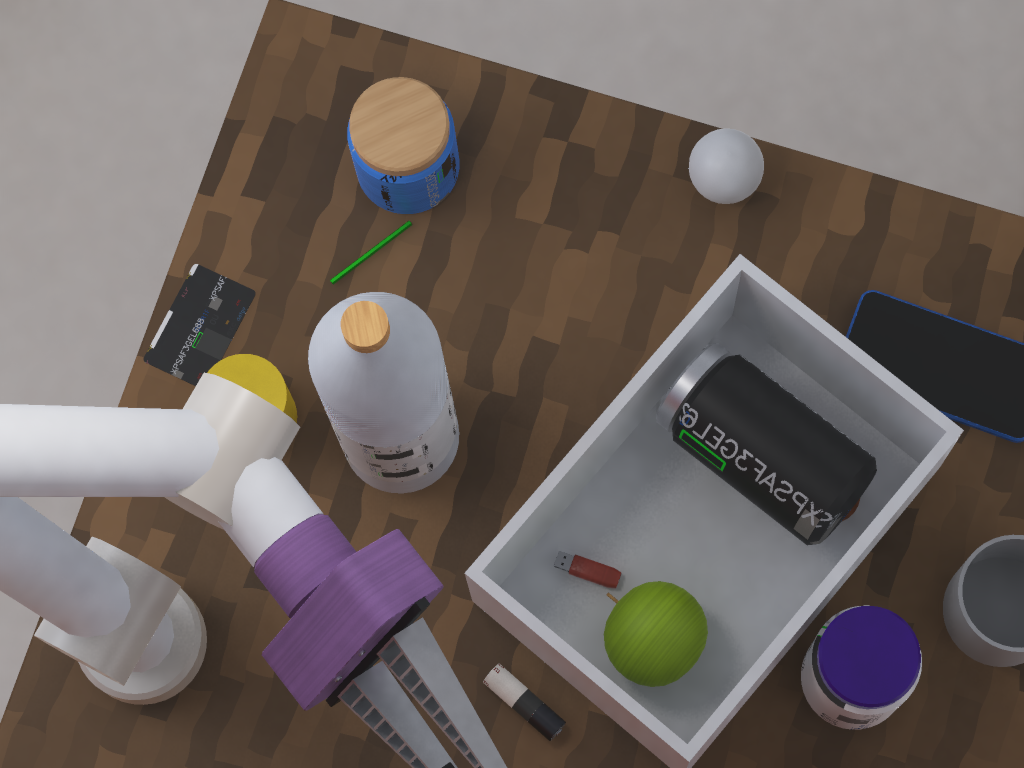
The jar near (766, 443) is at a depth of 1.72m.
From the viewpoint of this photo, the battery near (524, 702) is 1.78m away.
A string stretched from pixel (159, 338) to the battery near (524, 702) would measure 0.39m.
Relative to the camera, the USB stick near (588, 569) sits at a depth of 1.81m.
Depth-wise, of pixel (935, 568) and pixel (402, 553), the nearer is pixel (402, 553).
Measured from the camera, pixel (159, 338) is 1.88m away.
